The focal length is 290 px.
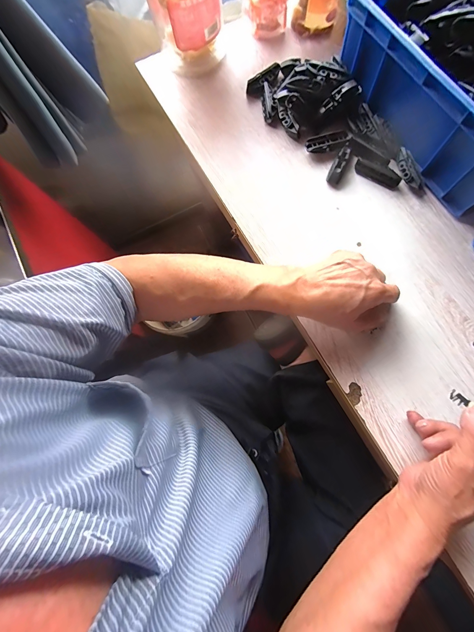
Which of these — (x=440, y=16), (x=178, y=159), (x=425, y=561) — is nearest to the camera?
(x=425, y=561)

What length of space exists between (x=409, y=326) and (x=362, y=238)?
0.141m

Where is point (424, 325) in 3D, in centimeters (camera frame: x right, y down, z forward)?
(25.7, 1.2, 37.4)

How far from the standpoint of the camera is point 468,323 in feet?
1.216

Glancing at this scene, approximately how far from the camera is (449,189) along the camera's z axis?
0.376 metres

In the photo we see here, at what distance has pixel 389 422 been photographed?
358 millimetres

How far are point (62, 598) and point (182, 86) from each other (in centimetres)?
64.7

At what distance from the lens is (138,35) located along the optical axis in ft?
2.279

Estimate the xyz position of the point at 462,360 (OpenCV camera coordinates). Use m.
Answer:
(0.300, 0.058, 0.364)

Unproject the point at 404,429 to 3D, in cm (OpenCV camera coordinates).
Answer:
(21.2, 14.1, 35.6)

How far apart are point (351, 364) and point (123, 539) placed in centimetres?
29.5

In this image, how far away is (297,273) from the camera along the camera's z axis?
331mm

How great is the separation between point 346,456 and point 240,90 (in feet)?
2.175

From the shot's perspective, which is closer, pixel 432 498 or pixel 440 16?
pixel 432 498

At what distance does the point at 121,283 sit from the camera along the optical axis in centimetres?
32.1

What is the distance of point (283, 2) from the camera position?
445 mm

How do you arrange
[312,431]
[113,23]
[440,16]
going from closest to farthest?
[440,16]
[312,431]
[113,23]

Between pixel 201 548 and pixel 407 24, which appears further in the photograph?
pixel 407 24

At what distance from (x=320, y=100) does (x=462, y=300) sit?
14.41 inches

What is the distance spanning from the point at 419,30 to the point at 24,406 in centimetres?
59.8

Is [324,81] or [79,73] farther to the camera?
[79,73]

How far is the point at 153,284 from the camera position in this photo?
0.331 m

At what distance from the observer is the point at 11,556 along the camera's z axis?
15.7cm
